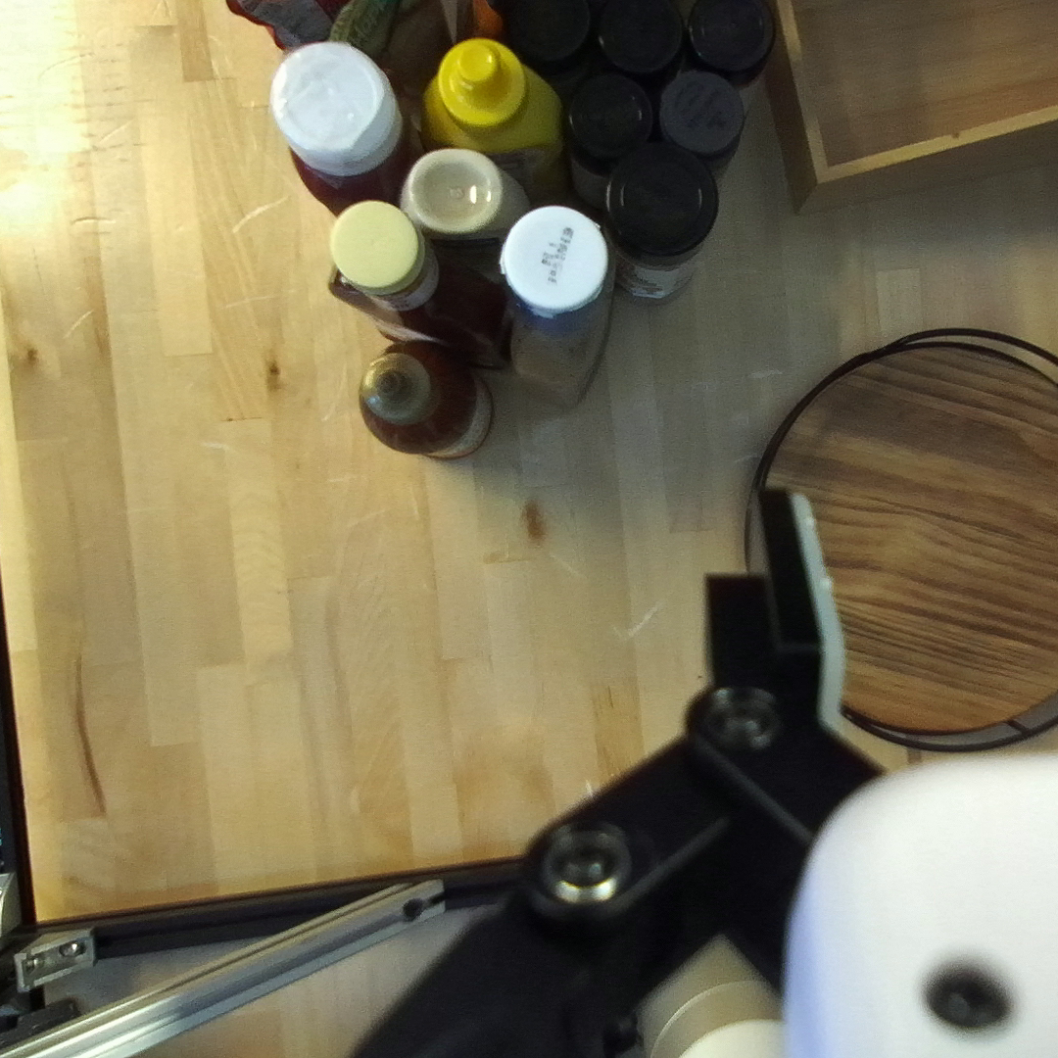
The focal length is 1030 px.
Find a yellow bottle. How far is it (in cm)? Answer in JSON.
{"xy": [493, 104], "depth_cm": 47.6}
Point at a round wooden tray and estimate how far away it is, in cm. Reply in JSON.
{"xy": [949, 464], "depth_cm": 60.8}
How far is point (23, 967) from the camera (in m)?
0.55
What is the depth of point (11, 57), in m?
0.59
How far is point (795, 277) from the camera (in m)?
0.63
